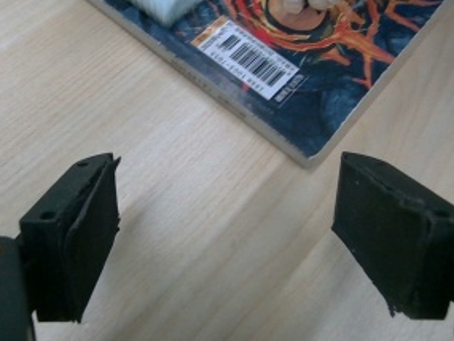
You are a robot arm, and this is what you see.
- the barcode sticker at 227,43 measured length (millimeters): 39
